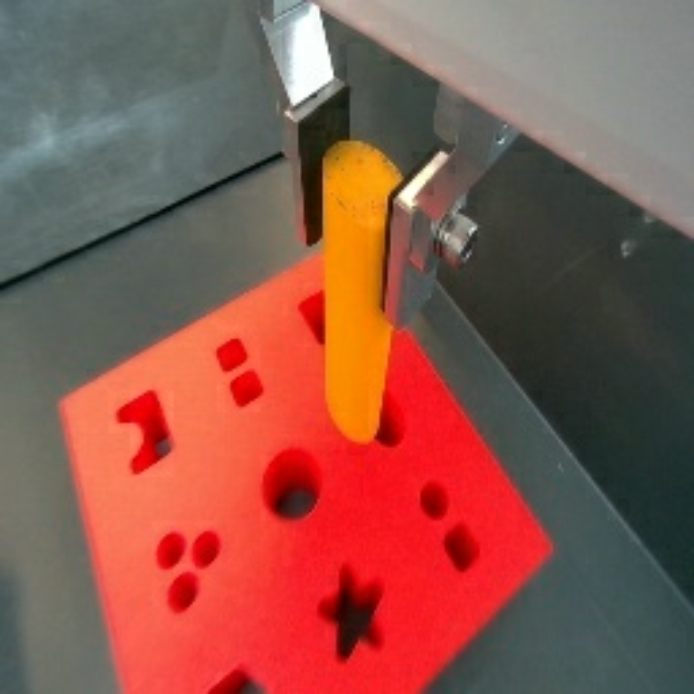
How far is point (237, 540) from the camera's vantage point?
0.245m

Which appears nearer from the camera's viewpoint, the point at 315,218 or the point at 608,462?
the point at 315,218

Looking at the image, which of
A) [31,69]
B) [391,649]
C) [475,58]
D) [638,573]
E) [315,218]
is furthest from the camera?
[31,69]

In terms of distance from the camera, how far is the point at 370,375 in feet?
0.553

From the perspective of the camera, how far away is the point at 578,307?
0.304 metres

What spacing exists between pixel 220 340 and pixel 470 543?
0.646 ft

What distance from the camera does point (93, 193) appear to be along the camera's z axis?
411mm

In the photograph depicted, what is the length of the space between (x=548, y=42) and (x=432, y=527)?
0.737ft

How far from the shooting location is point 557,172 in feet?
0.969

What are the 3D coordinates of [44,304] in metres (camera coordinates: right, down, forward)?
(-0.267, -0.028, 0.380)

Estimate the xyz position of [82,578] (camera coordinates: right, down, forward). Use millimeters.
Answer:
(-171, 116, 279)

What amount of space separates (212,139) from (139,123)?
72 millimetres

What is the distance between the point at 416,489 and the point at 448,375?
11.7cm

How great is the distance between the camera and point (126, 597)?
9.01 inches

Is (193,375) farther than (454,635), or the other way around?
(193,375)

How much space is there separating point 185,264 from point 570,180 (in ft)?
1.082

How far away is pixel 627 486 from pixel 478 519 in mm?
131

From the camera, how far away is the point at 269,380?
11.56 inches

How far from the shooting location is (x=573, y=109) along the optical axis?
6.2 centimetres

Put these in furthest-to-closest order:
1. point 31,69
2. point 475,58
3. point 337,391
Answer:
point 31,69 > point 337,391 > point 475,58

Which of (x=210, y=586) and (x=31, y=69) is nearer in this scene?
(x=210, y=586)

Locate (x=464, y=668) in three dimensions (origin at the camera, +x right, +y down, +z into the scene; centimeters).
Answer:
(7.9, 15.1, 26.2)

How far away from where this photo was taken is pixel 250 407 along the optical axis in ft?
0.931
